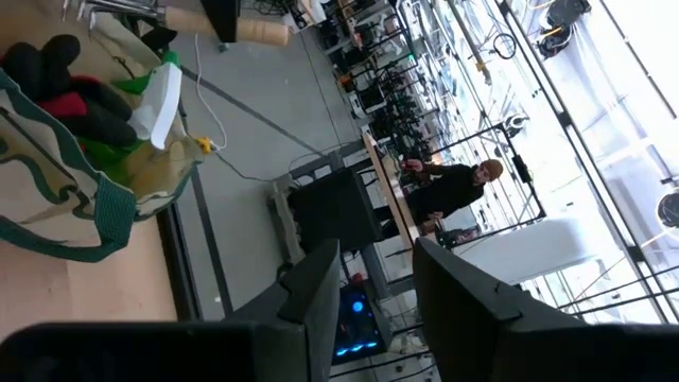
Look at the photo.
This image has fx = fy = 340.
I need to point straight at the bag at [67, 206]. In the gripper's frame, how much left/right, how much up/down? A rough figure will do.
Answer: left 206 mm; down 38 mm
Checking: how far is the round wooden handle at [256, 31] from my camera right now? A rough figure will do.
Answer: 271 mm
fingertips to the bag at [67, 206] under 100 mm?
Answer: no
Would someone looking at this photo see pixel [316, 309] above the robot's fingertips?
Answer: no
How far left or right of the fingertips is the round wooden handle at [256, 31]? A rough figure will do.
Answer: left 79 mm
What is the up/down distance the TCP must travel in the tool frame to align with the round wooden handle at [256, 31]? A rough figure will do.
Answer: up 81 mm
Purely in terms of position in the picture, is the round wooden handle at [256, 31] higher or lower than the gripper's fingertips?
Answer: higher
